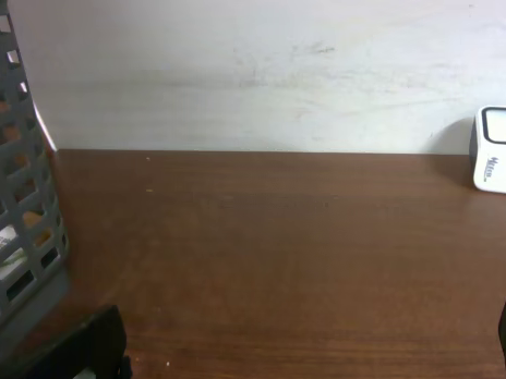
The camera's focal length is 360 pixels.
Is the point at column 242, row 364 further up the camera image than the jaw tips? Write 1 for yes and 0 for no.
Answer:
0.
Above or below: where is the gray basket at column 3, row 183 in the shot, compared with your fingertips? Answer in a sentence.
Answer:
In the shot, the gray basket at column 3, row 183 is above the fingertips.
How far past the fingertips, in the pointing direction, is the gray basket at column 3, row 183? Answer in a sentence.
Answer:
The forward offset of the gray basket at column 3, row 183 from the gripper's fingertips along the gripper's pointing direction is 15.9 cm.
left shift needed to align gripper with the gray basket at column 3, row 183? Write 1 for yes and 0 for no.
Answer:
1
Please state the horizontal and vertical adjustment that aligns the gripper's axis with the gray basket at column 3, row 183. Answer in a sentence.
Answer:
In the gripper's frame, pointing the fingers straight at the gray basket at column 3, row 183 calls for a shift of 21.5 cm to the left and 3.0 cm down.
